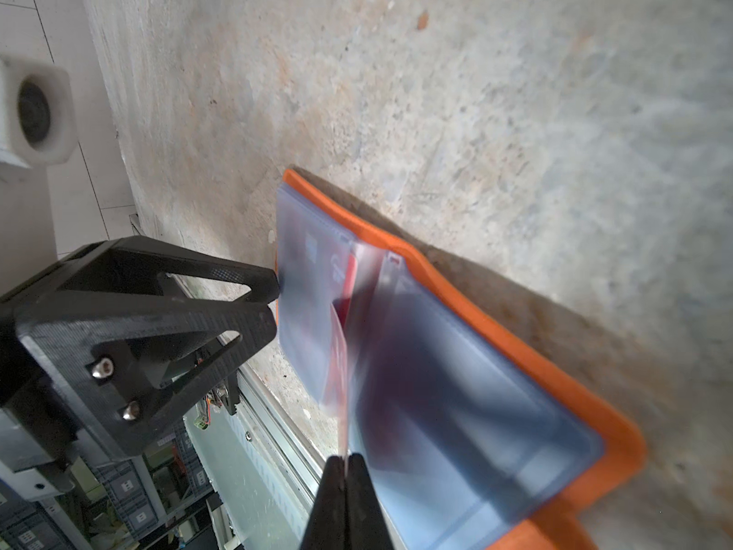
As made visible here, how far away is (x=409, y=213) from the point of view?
0.338 feet

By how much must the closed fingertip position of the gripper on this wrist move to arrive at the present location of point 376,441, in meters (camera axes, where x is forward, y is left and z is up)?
(0.030, -0.013, -0.005)

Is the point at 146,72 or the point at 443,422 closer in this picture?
the point at 443,422

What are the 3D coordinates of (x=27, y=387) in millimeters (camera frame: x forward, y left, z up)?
(91, 113, -35)

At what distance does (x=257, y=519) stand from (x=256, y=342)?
0.383 m

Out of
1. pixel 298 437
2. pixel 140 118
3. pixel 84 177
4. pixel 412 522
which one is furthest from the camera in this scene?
pixel 84 177

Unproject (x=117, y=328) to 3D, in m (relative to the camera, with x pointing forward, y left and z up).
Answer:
(0.099, 0.087, -0.017)

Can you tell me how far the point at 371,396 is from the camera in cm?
11.8

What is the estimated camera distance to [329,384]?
0.143 meters

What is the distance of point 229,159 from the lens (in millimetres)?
186

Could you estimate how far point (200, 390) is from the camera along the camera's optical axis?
0.122 metres

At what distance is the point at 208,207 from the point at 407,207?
191 millimetres

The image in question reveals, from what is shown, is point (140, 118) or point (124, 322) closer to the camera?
point (124, 322)

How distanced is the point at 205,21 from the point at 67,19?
0.421m

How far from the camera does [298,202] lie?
0.134 metres

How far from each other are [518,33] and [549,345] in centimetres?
6.7

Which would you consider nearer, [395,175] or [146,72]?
[395,175]

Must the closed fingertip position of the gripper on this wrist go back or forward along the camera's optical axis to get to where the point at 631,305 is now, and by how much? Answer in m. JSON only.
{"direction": "back", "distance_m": 0.021}

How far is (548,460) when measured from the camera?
0.239ft

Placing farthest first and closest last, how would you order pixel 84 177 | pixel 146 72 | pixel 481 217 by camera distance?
1. pixel 84 177
2. pixel 146 72
3. pixel 481 217

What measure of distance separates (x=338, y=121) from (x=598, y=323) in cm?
9.8

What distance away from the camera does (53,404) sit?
0.321 ft

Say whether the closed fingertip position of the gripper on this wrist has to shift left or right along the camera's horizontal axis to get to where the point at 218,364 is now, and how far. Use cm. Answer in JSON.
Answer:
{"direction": "left", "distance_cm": 5.4}

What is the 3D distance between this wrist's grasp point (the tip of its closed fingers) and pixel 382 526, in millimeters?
31

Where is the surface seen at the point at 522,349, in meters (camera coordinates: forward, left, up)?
(0.081, -0.039, -0.018)

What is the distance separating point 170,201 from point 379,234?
0.966ft

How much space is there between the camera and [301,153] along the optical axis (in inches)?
5.32
